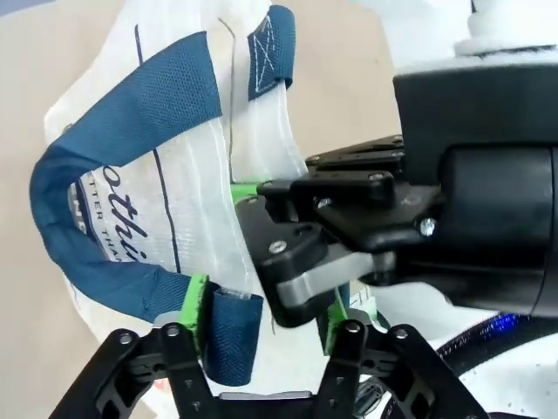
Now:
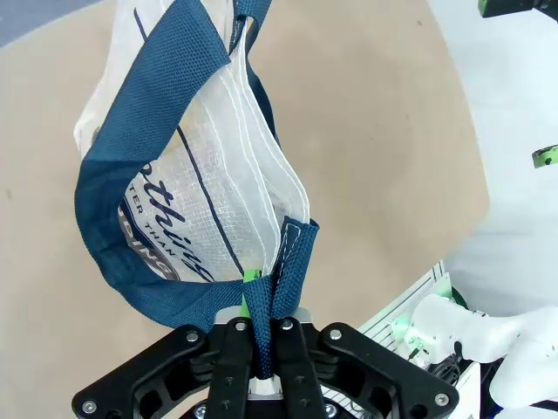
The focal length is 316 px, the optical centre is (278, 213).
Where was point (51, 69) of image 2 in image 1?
[25, 57]
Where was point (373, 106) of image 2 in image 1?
[321, 137]
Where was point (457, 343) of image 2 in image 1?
hidden
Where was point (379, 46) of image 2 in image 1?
[335, 81]
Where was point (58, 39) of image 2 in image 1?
[38, 28]
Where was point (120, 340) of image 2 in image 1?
[64, 342]
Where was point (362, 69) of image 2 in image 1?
[316, 101]
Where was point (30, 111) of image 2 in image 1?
out of view
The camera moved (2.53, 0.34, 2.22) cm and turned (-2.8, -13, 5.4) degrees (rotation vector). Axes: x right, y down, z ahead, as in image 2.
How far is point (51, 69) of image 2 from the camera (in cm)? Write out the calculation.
In image 1: (25, 57)
Lens distortion: too large to triangulate
Estimated depth ≈ 28.5 cm
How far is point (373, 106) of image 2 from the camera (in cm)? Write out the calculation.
In image 1: (321, 137)
Lens distortion: too large to triangulate
Estimated depth ≈ 47.5 cm
